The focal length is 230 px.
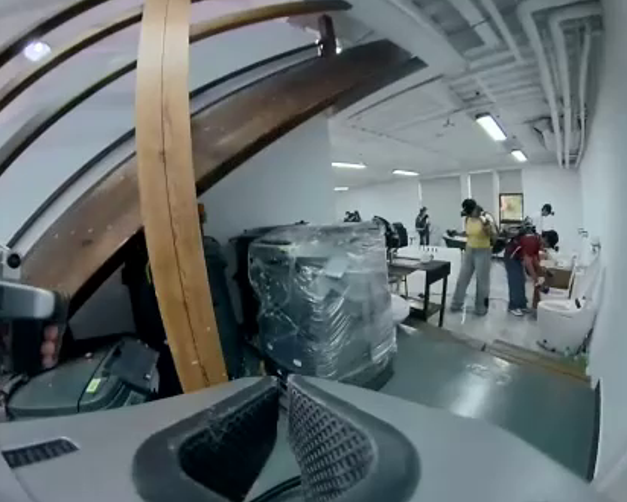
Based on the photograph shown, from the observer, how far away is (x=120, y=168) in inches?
23.10

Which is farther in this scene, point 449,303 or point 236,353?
point 449,303

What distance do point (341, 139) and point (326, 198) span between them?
1.882 m

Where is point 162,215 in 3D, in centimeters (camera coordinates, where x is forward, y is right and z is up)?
(54.6, -40.9, 10.3)

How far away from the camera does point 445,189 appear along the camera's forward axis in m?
5.192

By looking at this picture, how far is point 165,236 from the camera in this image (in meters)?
0.555

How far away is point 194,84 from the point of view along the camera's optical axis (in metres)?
1.681

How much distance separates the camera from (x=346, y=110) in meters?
2.683

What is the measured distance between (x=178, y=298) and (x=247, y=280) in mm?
1403

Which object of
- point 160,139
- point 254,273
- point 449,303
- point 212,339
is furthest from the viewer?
point 449,303

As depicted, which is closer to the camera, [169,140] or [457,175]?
[169,140]

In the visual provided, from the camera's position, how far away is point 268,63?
2133mm

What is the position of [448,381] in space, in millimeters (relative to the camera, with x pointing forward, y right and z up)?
(1442, 1003, -920)

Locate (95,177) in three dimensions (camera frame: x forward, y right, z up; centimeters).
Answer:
(142.1, -182.9, 67.1)

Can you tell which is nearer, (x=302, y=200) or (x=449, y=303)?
(x=302, y=200)

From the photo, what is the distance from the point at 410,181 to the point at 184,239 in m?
5.431

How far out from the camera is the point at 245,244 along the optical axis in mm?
1875

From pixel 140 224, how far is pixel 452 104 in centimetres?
340.9

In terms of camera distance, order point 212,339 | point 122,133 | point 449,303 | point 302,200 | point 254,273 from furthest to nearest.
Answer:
point 449,303, point 302,200, point 122,133, point 254,273, point 212,339

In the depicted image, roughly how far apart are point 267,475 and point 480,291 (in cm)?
333.0

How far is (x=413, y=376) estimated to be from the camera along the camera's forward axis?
5.031ft

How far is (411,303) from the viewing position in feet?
8.889

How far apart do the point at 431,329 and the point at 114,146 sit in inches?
138.17
